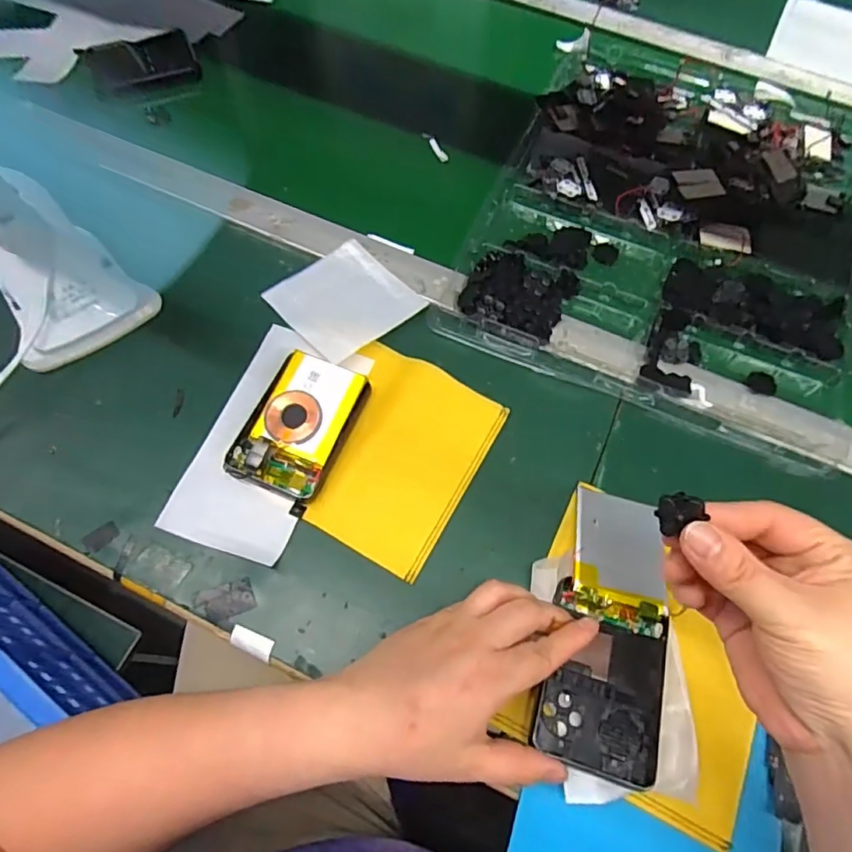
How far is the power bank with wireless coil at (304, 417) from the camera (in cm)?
40.6
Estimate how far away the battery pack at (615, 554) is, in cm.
36.9
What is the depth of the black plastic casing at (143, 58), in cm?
58.8
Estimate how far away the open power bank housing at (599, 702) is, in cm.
33.5
